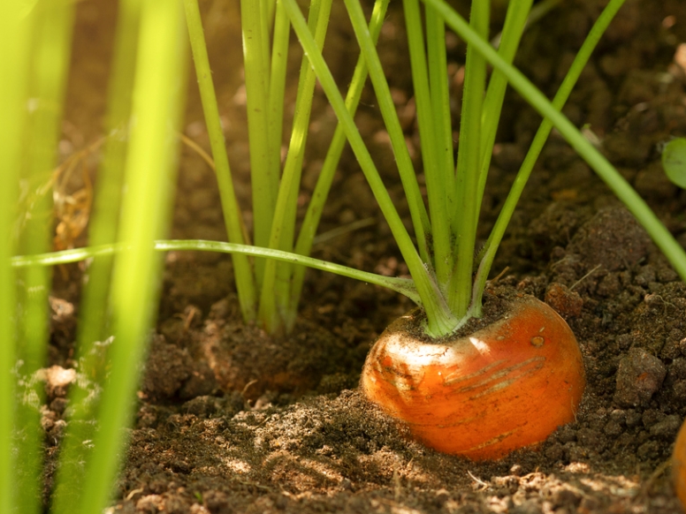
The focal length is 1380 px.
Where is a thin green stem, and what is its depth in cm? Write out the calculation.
Pixel: (231, 250)
Edge pixels: (18, 256), (412, 282)
Apparent size = sqrt((412 - 18)**2 + (282 - 256)**2) = 395 px
Real size ~ 7.5 cm
Distance from the camera = focal length * real size / apparent size = 1380 * 7.5 / 395 = 26.2 cm
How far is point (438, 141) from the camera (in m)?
0.270
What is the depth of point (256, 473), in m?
0.272
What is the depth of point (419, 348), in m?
0.274
